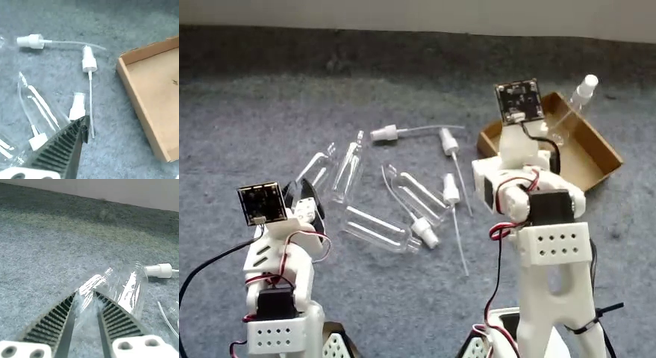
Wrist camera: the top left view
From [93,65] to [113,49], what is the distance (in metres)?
0.06

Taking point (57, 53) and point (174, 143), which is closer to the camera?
point (174, 143)

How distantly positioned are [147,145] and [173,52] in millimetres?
165

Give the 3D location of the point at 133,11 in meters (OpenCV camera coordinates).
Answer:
(0.084, -0.148, 0.316)

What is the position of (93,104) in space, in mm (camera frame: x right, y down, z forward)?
(6, 25, 268)

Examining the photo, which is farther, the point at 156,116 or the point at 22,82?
the point at 22,82

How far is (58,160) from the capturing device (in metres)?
0.09

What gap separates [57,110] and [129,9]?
0.758 feet

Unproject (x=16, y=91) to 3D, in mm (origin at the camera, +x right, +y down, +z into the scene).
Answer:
(-114, 4, 277)

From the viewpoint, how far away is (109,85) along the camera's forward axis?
0.28m

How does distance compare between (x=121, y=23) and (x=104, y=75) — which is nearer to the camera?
(x=104, y=75)

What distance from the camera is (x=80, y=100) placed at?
258 mm

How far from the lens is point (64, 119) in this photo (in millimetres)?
263

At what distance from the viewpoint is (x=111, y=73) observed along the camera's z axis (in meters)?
0.28

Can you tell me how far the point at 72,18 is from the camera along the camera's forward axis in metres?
0.32

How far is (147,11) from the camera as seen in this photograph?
12.40 inches

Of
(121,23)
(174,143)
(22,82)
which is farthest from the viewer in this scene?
(121,23)

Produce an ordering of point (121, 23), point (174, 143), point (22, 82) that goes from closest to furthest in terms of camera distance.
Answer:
point (174, 143)
point (22, 82)
point (121, 23)

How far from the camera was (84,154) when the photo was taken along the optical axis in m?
0.25

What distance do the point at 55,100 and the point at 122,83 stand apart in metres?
0.11

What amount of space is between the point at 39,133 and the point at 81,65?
0.13m

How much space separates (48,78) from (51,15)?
12.4cm

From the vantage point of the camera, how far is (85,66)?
0.27 metres
